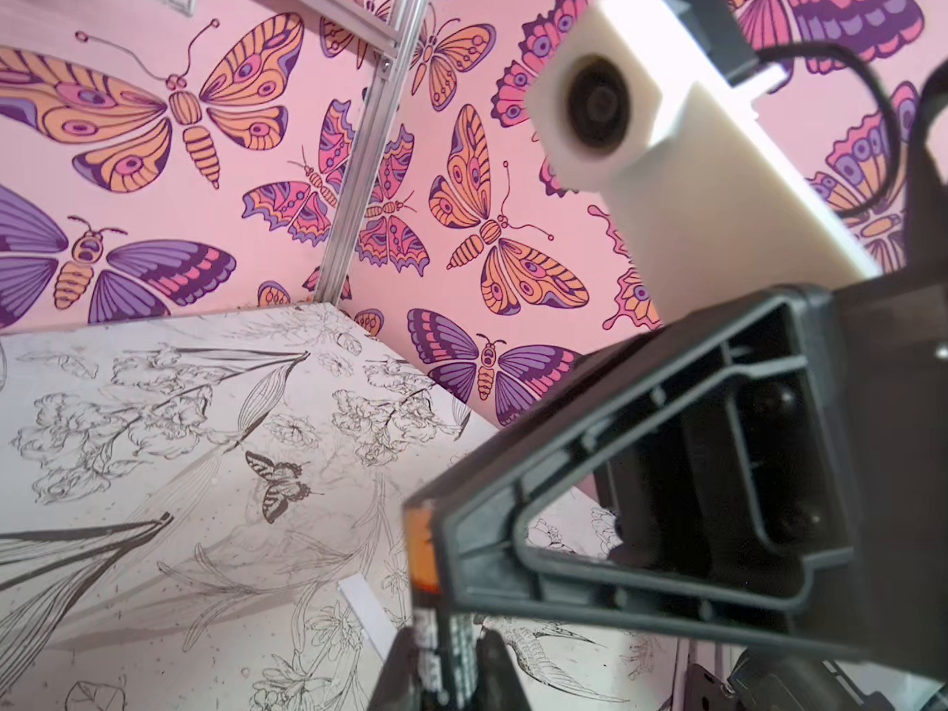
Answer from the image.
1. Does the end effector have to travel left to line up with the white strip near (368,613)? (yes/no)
Yes.
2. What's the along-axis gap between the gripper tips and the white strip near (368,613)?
8.2 in.
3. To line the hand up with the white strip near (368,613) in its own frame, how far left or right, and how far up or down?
Left by 2.7 in, down by 9.5 in.
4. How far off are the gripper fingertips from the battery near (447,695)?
0.9 in.
